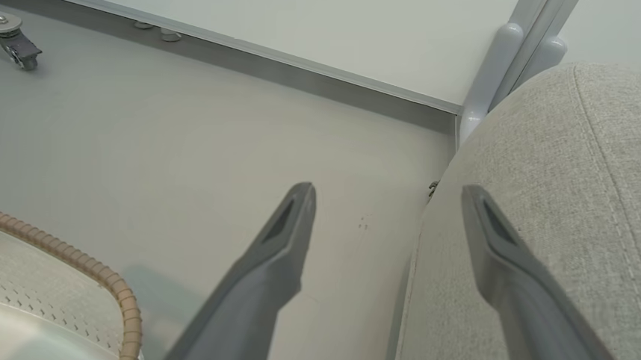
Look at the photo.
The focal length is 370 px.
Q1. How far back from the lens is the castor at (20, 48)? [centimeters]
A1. Maybe 60.1 cm.

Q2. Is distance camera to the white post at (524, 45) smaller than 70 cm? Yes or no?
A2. yes

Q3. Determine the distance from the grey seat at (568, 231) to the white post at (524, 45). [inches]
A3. I get 18.2 in.

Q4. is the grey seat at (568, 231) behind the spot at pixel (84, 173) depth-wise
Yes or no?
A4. no

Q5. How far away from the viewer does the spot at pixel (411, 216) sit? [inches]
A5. Close to 20.8 in.

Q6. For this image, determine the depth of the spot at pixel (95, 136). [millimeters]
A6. I'd say 565 mm.

